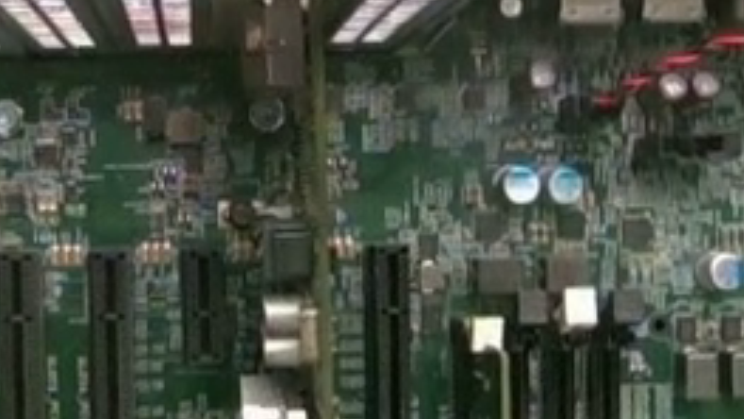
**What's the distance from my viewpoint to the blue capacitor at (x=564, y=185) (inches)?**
Roughly 9.6 inches.

